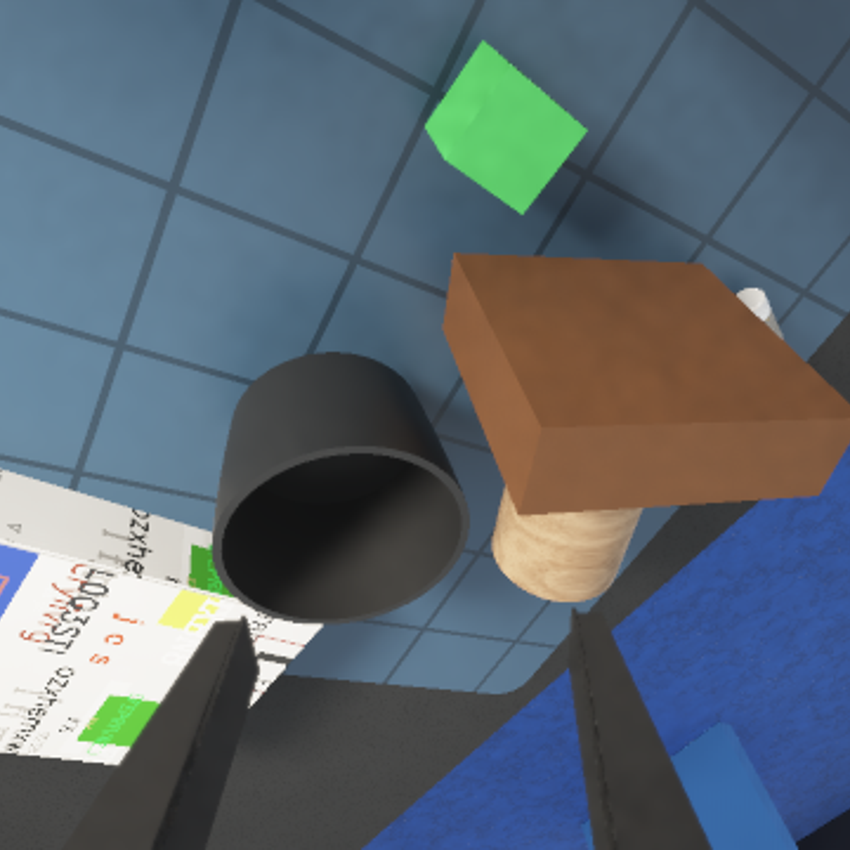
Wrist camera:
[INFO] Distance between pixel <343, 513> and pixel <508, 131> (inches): 6.5
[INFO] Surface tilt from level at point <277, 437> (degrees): 86
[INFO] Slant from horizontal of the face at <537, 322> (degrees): 90
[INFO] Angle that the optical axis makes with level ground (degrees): 50
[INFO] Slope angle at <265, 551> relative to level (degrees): 85
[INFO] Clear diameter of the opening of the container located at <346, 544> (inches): 3.1
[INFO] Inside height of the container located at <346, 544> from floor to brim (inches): 2.2
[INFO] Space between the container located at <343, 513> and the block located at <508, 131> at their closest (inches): 2.9
